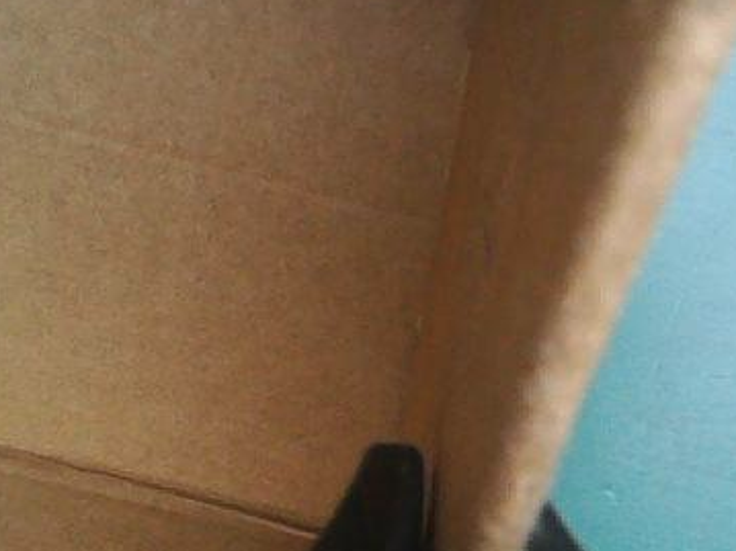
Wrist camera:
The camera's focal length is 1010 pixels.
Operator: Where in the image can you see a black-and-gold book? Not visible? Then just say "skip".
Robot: skip
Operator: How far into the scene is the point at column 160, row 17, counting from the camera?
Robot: ~8.0 inches
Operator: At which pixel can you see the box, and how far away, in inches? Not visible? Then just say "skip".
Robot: column 148, row 119, 8.2 inches
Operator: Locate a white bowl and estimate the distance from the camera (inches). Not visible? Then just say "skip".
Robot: skip
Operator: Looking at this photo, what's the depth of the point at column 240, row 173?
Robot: ~8.2 inches
